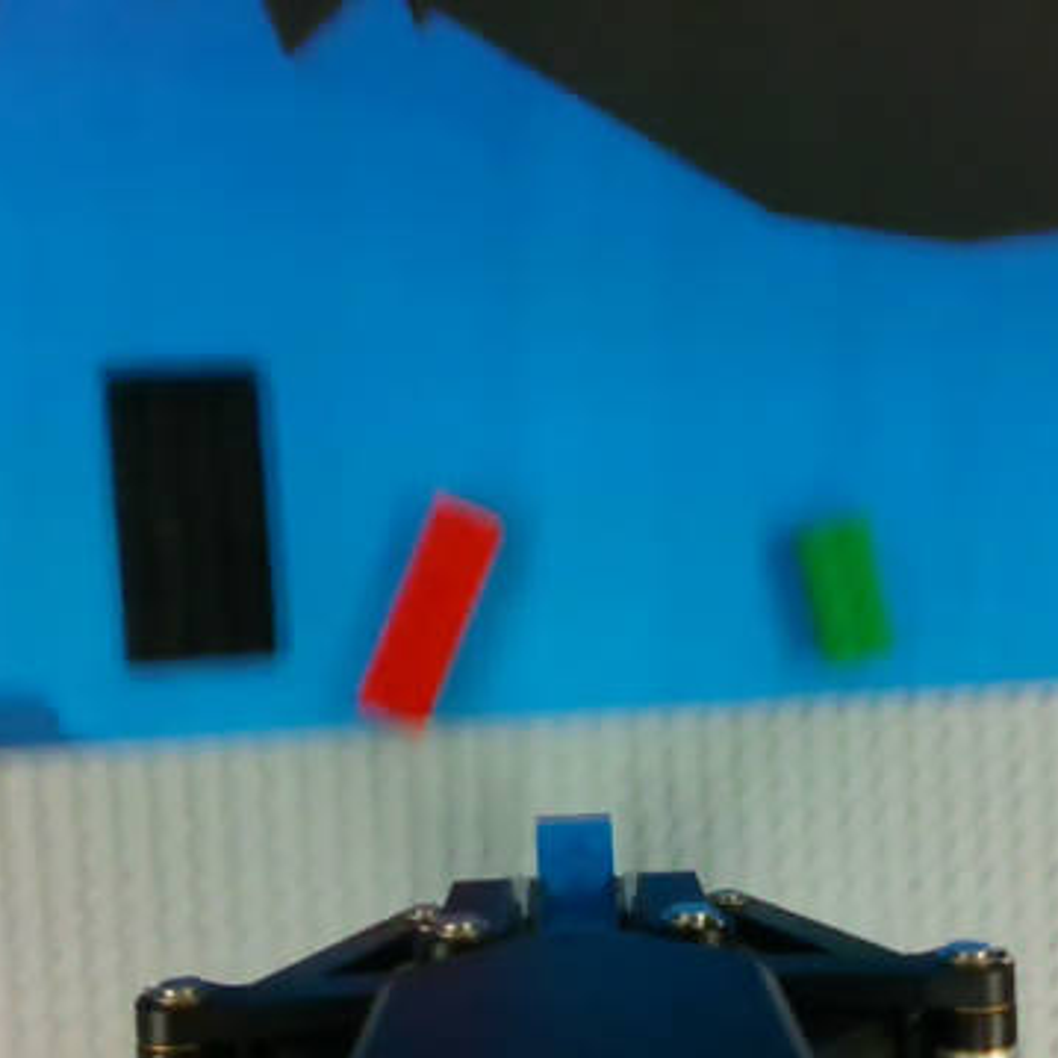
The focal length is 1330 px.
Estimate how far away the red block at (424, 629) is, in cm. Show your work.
Real size ~ 5.0 cm
Endpoints: (389, 720), (472, 509)
Size in pixels = sqrt((472 - 389)**2 + (720 - 509)**2) = 227 px
Depth = focal length * real size / size in pixels = 1330 * 5.0 / 227 = 29.3 cm
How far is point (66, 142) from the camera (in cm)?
28.6
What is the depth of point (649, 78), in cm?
29.6
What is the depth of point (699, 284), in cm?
30.0
